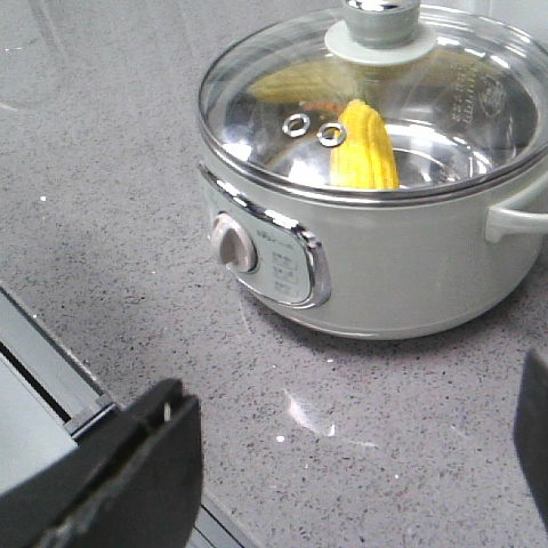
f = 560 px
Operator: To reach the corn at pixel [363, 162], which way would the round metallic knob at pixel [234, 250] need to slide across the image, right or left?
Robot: Right.
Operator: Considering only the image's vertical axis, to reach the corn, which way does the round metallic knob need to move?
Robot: Up.
